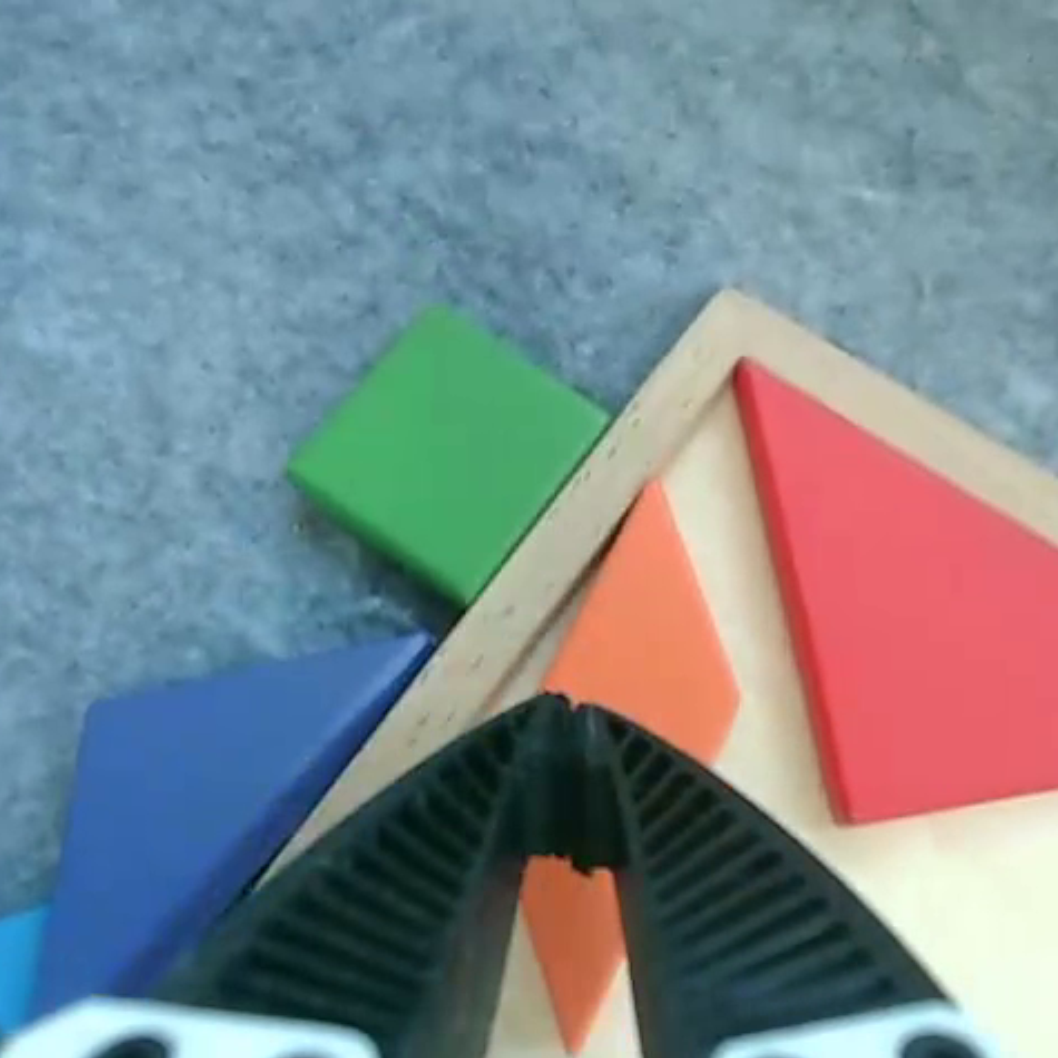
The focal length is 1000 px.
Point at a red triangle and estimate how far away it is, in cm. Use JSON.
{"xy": [965, 604], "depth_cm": 13.8}
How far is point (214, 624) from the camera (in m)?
0.148
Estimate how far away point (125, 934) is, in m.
0.117
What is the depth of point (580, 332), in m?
0.163
